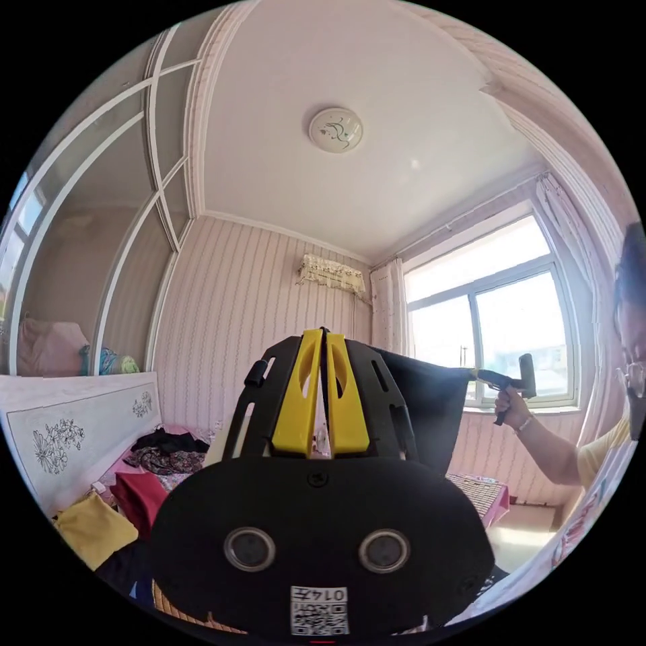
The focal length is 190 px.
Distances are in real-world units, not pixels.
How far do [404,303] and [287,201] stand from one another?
2.02m

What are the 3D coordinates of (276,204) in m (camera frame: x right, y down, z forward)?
(-0.601, -1.469, 1.909)

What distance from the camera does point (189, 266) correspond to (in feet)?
5.80

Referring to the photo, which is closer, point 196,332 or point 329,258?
point 196,332

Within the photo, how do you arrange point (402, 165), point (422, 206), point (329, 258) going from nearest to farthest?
point (402, 165) < point (422, 206) < point (329, 258)

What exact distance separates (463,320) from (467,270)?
73.0cm

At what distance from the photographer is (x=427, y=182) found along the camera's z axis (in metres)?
1.56

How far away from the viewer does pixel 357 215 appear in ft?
7.01

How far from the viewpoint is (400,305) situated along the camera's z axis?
99.32 inches

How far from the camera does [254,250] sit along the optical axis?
218.3cm

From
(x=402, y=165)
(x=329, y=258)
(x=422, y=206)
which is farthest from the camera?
(x=329, y=258)

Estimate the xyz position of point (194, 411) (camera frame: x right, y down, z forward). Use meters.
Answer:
(-1.354, 0.835, 1.543)

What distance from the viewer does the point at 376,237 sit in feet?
8.34

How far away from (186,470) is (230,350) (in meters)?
1.33

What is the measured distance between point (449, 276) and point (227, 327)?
295.3cm

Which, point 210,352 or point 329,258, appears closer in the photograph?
point 210,352

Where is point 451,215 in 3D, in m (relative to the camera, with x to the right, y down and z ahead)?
(1.706, -1.560, 2.004)

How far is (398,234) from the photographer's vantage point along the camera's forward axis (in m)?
2.47

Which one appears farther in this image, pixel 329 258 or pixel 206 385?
pixel 329 258

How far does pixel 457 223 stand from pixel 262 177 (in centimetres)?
252.7

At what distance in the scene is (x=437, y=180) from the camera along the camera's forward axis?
151.1cm

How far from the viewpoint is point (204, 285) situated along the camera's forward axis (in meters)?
1.83

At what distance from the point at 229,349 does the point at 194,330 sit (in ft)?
1.42
